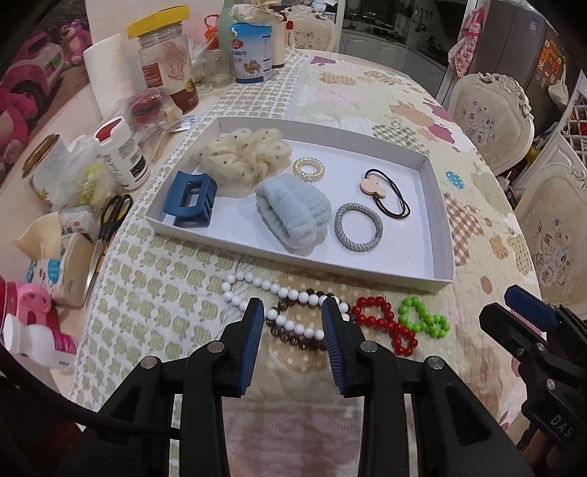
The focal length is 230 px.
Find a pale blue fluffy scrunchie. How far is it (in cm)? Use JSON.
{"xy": [292, 207], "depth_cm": 20.4}
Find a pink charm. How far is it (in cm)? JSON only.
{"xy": [369, 186], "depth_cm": 26.9}
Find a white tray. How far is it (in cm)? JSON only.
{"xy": [406, 257], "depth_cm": 23.1}
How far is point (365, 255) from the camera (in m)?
0.23
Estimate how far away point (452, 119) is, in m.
0.45
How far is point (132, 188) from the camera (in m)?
0.27
